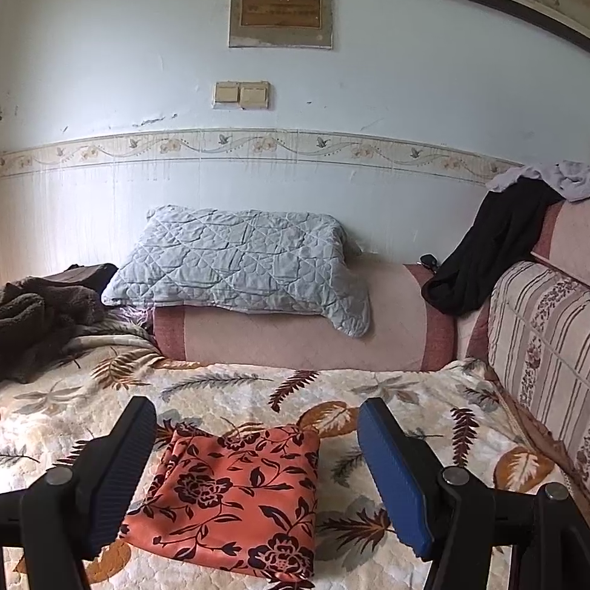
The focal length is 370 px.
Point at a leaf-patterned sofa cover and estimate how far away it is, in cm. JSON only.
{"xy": [417, 390], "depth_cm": 78.6}
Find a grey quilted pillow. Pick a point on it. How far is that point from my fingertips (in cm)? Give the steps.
Where the fingertips would meet: pixel (256, 405), depth ≈ 12.9 cm
Grey quilted pillow: pixel (241, 260), depth ≈ 86.6 cm
Forward = object depth - fingertip depth = 86.6 - 12.9 = 73.7 cm
Right of the fingertips ≈ -3.0 cm
Down from the fingertips ≈ -13.5 cm
Straight-line distance = √(forward² + right² + down²) = √(73.7² + (-3.0)² + (-13.5)²) = 75.0 cm
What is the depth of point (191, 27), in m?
0.943
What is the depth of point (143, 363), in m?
0.874
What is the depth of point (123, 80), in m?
1.020
